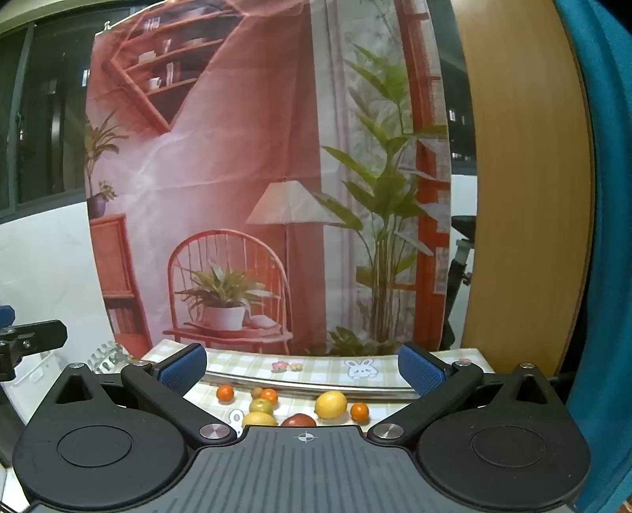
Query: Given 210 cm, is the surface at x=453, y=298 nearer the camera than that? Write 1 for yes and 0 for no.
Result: 1
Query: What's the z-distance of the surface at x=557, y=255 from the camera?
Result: 45.9 cm
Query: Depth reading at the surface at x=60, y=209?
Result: 108.9 cm
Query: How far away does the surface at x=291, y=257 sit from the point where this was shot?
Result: 88.5 cm
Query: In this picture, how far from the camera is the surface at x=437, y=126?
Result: 73.1 cm
